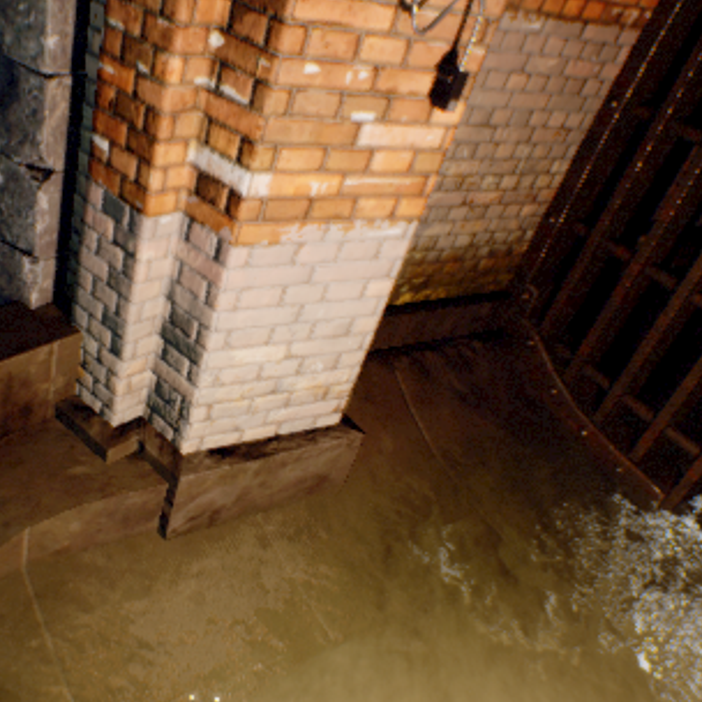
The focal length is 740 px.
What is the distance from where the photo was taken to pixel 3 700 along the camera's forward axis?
242 centimetres

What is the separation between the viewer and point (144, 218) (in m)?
2.60

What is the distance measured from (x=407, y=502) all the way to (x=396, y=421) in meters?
0.52

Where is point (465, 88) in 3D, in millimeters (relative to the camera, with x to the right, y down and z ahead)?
(382, -935, 2802)

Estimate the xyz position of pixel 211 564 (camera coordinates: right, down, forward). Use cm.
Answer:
(-63, 95, 320)

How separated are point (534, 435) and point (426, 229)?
4.91 ft

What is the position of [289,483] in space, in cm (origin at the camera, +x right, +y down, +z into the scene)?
(-31, 64, 350)

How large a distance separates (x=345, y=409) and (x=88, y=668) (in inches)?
72.5

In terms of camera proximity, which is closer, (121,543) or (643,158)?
(121,543)

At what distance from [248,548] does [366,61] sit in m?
2.11

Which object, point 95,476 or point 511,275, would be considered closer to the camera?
point 95,476

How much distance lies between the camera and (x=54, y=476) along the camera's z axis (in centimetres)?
285

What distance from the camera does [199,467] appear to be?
3070 mm

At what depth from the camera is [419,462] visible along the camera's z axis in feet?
13.9

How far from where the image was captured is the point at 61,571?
9.39 feet

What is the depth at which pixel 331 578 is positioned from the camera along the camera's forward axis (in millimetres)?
3405

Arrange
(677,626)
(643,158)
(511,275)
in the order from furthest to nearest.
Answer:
(511,275), (643,158), (677,626)

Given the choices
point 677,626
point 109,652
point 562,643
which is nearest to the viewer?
point 109,652

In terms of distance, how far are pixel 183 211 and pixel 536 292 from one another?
293 centimetres

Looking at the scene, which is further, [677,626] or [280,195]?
[677,626]

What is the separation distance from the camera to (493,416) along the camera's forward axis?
4.76 meters

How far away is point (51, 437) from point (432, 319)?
8.22ft

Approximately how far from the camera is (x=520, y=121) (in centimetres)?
423
